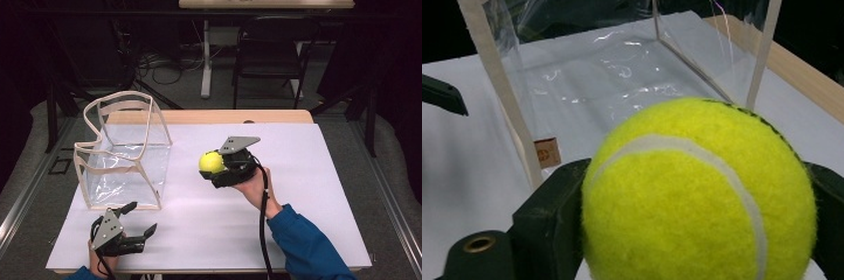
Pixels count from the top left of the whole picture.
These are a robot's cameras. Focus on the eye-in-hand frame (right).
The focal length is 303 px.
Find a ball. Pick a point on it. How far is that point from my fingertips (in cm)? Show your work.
Where the fingertips would meet: pixel (689, 179), depth ≈ 11.2 cm
Ball: pixel (698, 218), depth ≈ 6.3 cm
Ahead = object depth − fingertip depth = 6.3 − 11.2 = -4.9 cm
Right of the fingertips ≈ -0.2 cm
Down from the fingertips ≈ 0.5 cm
Total distance = √(ahead² + right² + down²) = √((-4.9)² + (-0.2)² + 0.5²) = 4.9 cm
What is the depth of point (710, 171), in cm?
6.4
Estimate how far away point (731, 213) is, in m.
0.06
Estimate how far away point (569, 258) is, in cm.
7.5
